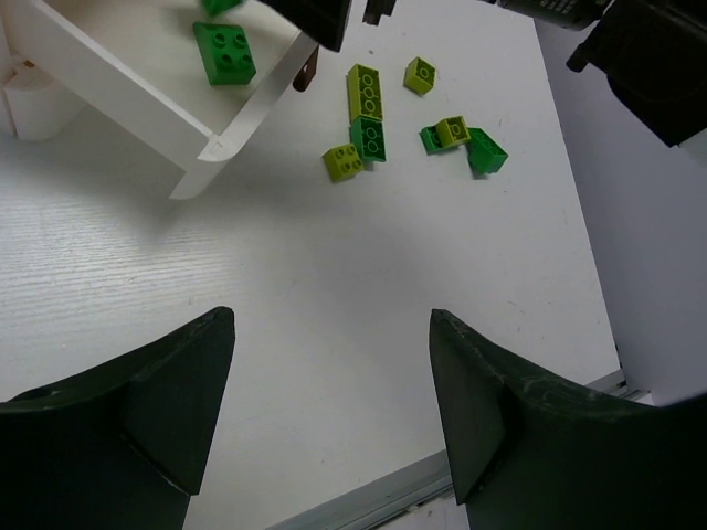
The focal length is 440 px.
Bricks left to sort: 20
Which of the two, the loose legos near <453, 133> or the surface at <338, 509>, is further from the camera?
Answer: the loose legos near <453, 133>
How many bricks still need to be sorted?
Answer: There are 20 bricks left to sort.
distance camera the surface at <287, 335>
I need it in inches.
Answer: approximately 16.2 inches
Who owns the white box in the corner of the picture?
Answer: I can't tell from the photo who owns it.
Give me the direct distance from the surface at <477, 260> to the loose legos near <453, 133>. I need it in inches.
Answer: approximately 6.5 inches
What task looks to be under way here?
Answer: It looks like toy bricks are being moved between the table and the white box.
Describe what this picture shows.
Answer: A white table seen between two dark gripper fingers, with green and yellow-green toy bricks scattered on it, a white box holding more green bricks, and part of another black device at the top.
